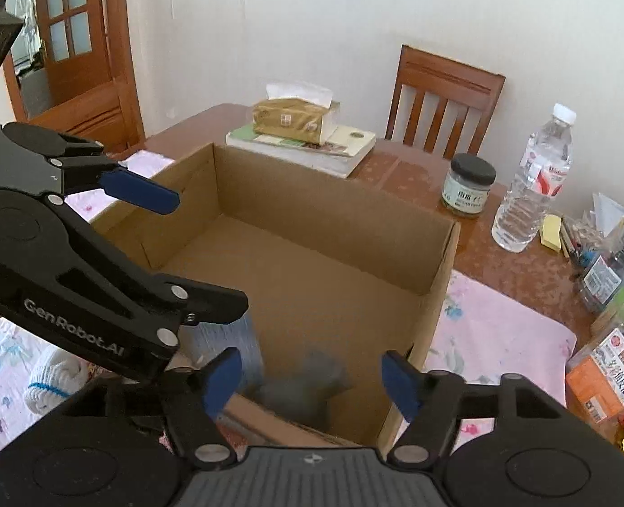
Query: what is distance of the grey toy elephant at <306, 388> to the camera
Measure in cm. Round it. Spell it out.
Result: twenty-seven centimetres
Query: What distance is the white sock at <51, 379> from the camera at? Measure in cm. Round it. Spell it out.
Result: eighteen centimetres
Query: distance from camera to pixel <402, 308>? Measure in cm. Round it. Spell it out.
Result: thirty-four centimetres
Query: How far does pixel <169, 380> lie from the point of view of this shot? Measure in cm. Round it. Spell it out.
Result: eight centimetres
Query: Pixel <512, 48> is how far from the camera? Measure in cm. Round it. Spell it out.
Result: eighty-five centimetres
Query: I wonder if pixel <146, 411> is further away from the camera than pixel <114, 168>.
Result: no
